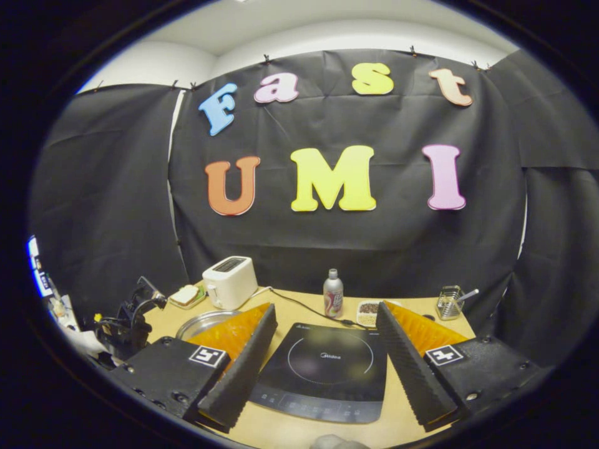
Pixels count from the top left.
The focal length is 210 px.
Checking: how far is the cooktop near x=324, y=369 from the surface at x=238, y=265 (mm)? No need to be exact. 533
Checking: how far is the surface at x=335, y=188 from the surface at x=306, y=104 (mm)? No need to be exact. 497
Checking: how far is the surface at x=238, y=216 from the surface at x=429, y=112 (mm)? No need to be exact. 1043
